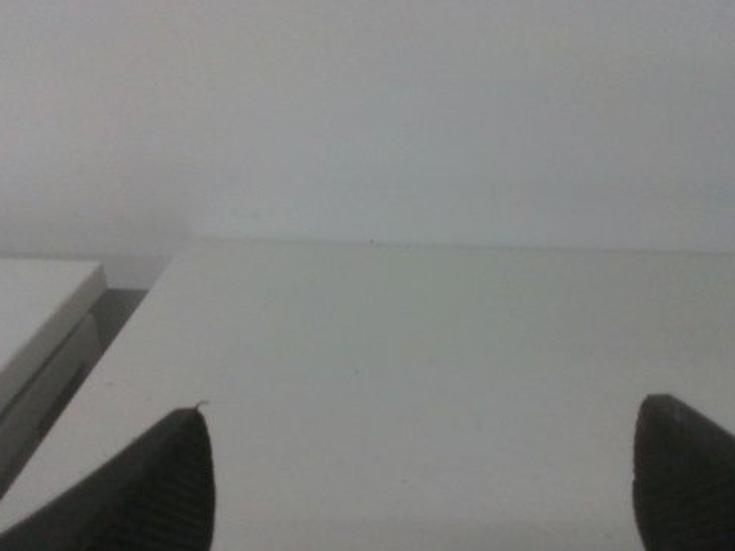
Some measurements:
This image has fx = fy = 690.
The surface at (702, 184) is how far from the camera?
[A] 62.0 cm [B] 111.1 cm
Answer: [A]
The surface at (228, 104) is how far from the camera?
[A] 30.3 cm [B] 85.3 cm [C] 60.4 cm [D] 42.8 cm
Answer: [C]
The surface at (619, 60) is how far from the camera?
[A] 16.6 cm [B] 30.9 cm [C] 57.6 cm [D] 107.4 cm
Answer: [C]
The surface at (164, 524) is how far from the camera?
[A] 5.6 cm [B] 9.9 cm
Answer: [B]
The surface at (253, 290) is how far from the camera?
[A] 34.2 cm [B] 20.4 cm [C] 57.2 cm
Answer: [C]
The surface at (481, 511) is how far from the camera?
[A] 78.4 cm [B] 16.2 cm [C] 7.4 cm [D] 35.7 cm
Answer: [D]
